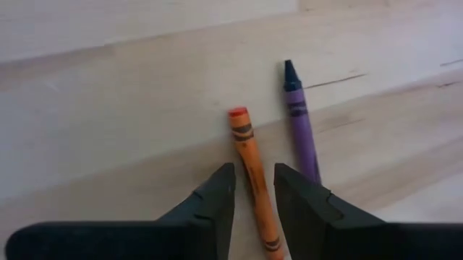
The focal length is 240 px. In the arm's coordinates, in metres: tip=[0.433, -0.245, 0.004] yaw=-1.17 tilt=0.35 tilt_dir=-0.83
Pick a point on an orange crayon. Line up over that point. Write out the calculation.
Orange crayon: pixel (246, 144)
Going straight down, the gripper lands at: (255, 172)
Offset right in the picture ≈ -0.006 m
Offset up in the picture ≈ 0.014 m
Picture right, in the arm's axes = (cos(yaw), sin(yaw)) = (cos(-1.17), sin(-1.17)) = (0.390, -0.921)
Picture up, in the arm's axes = (-sin(yaw), cos(yaw)) = (0.921, 0.390)
Move = offset right × picture right + offset up × picture up = -0.006 × (0.390, -0.921) + 0.014 × (0.921, 0.390) = (0.011, 0.011) m
Goal = tip + move = (0.433, -0.245) + (0.011, 0.011) = (0.444, -0.234) m
Distance to move = √(0.011² + 0.011²) = 0.016 m
Lined up already (within 0.02 m)? 0.016 < 0.02, so yes
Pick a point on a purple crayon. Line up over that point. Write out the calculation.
Purple crayon: pixel (298, 119)
Going straight down, the gripper lands at: (255, 172)
Offset right in the picture ≈ 0.021 m
Offset up in the picture ≈ 0.024 m
Picture right, in the arm's axes = (cos(yaw), sin(yaw)) = (cos(-1.17), sin(-1.17)) = (0.390, -0.921)
Picture up, in the arm's axes = (-sin(yaw), cos(yaw)) = (0.921, 0.390)
Move = offset right × picture right + offset up × picture up = 0.021 × (0.390, -0.921) + 0.024 × (0.921, 0.390) = (0.030, -0.010) m
Goal = tip + move = (0.433, -0.245) + (0.030, -0.010) = (0.463, -0.255) m
Distance to move = √(0.030² + (-0.010)²) = 0.032 m
Lined up already (within 0.02 m)? 0.032 ≥ 0.02, so no
